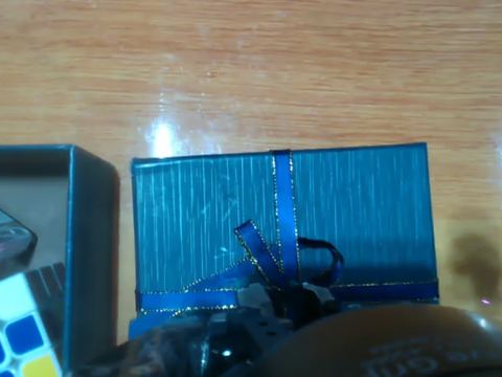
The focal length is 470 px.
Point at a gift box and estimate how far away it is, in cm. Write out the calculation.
Location: (232, 209)
Edge pixels: (136, 247), (432, 224)
Size in pixels = √((432 - 136)² + (247 - 224)²) = 297 px
Physical size ≈ 14.9 cm
Depth = focal length × physical size / size in pixels = 470 × 14.9 / 297 = 23.6 cm
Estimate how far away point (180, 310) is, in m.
0.24
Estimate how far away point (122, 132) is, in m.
0.28
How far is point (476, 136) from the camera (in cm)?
27.0
